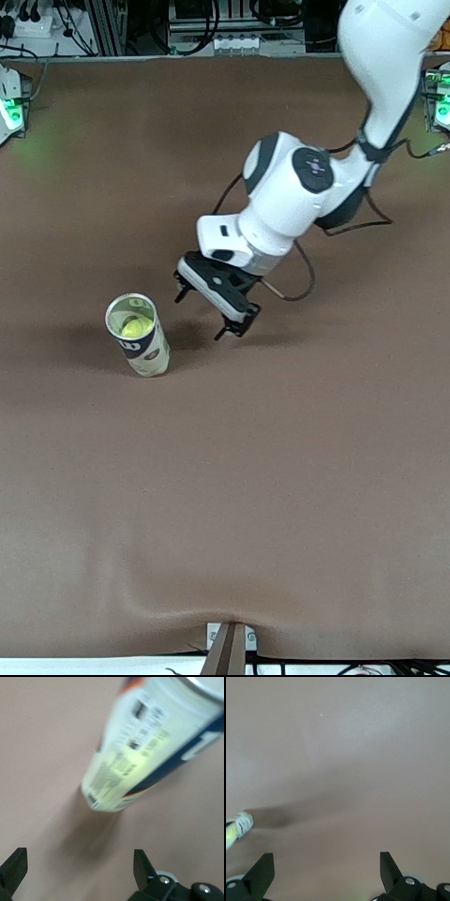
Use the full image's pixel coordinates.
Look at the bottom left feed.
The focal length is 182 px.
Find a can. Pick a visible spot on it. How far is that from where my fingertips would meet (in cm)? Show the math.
Where the fingertips would meet: at (80, 859), depth ~ 16.4 cm
Can: at (156, 746), depth ~ 12.0 cm
Ahead = object depth - fingertip depth = 12.0 - 16.4 = -4.4 cm
Right of the fingertips ~ 5.3 cm
Down from the fingertips ~ -9.2 cm
Distance = sqrt(ahead**2 + right**2 + down**2) = sqrt((-4.4)**2 + 5.3**2 + (-9.2)**2) = 11.5 cm
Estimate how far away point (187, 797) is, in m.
0.306
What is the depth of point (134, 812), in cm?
27.4
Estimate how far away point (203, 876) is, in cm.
26.1
